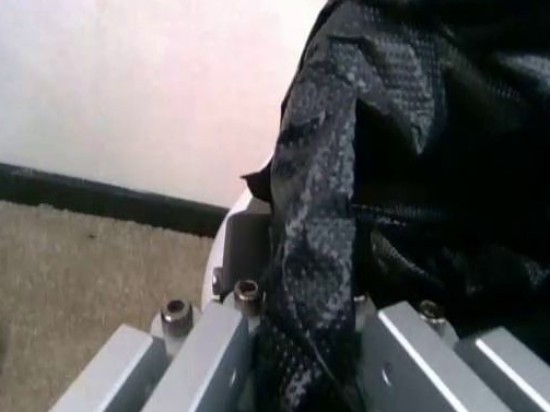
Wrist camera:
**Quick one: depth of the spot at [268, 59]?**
427 millimetres

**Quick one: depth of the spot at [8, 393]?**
366 millimetres

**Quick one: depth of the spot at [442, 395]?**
66 millimetres

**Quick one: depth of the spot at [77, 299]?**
449 millimetres

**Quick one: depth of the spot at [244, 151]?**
500 millimetres

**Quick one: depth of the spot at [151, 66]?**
409 millimetres

